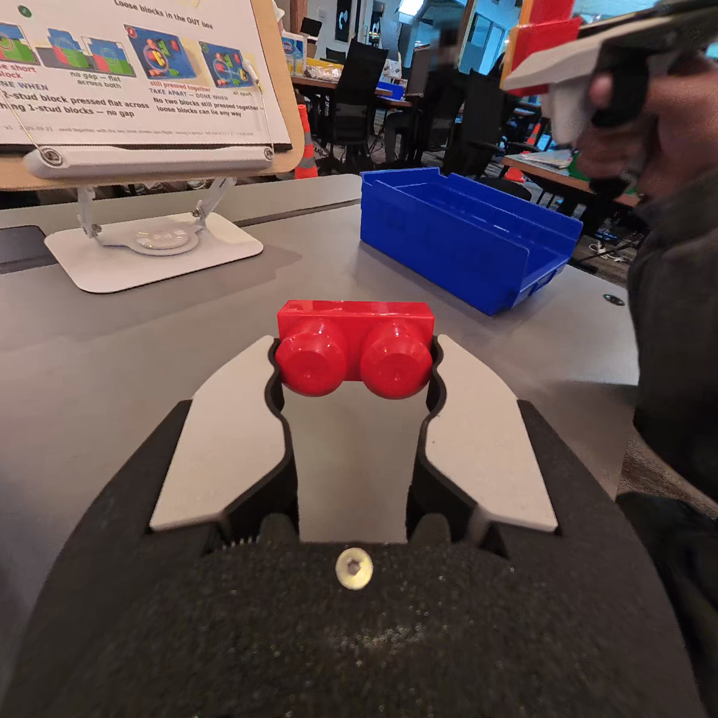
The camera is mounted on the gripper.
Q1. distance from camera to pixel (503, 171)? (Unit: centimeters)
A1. 222.9 cm

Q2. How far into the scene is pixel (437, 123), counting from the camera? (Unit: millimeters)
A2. 3082 mm

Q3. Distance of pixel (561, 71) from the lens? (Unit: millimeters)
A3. 205 mm

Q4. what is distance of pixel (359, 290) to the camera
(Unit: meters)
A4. 0.414 m

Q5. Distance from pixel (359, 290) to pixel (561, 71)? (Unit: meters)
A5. 0.270 m

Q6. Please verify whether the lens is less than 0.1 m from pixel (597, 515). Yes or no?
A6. yes

